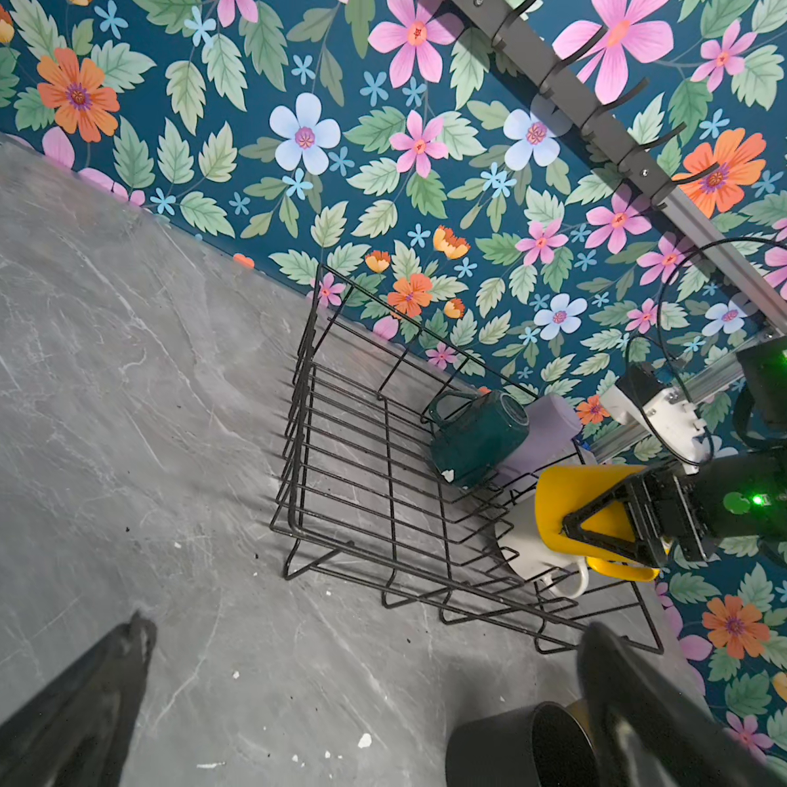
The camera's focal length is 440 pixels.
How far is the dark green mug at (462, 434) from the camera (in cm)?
54.6
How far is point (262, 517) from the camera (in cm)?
42.1
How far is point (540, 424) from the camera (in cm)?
58.2
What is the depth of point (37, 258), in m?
0.446
